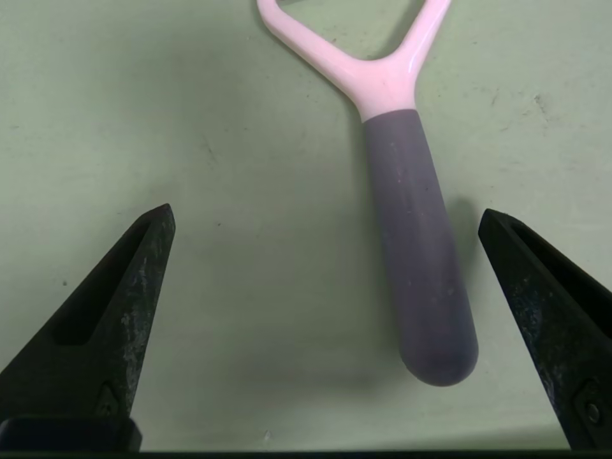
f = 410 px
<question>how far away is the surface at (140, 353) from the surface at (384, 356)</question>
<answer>0.09 metres</answer>
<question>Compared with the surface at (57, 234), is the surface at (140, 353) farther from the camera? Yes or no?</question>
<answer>no</answer>
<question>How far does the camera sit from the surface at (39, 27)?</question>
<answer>0.15 metres</answer>
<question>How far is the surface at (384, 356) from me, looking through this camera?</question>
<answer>0.14 metres</answer>
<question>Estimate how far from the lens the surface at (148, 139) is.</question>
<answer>0.15 metres</answer>
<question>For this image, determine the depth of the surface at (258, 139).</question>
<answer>0.14 metres</answer>
